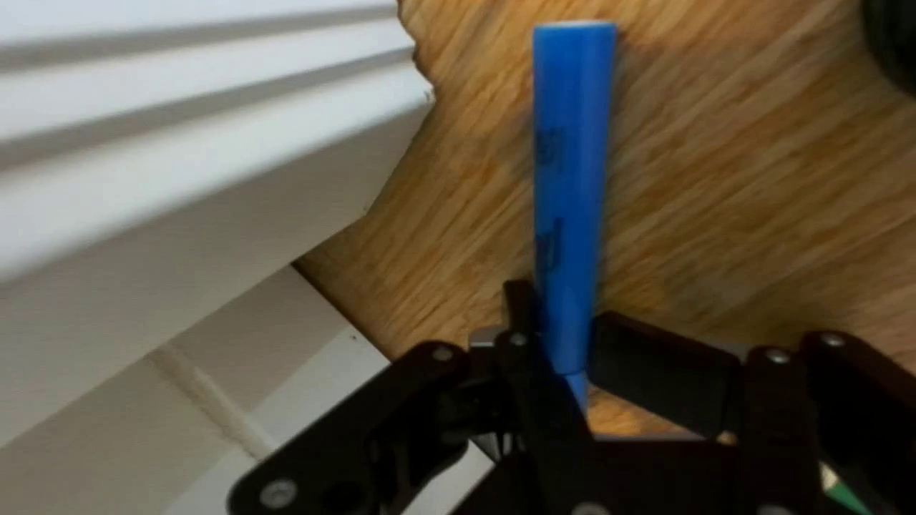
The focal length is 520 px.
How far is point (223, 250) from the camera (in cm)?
11.0
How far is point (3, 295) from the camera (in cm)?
6.5
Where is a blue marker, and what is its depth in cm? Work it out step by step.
Pixel: (570, 178)
Edges: (534, 212), (602, 218)
Span in pixels = √((602 - 534)² + (218 - 212)²) = 68 px
Real span ≈ 1.8 cm
Distance = focal length × real span / span in pixels = 520 × 1.8 / 68 = 13.8 cm
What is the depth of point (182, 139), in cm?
8.7
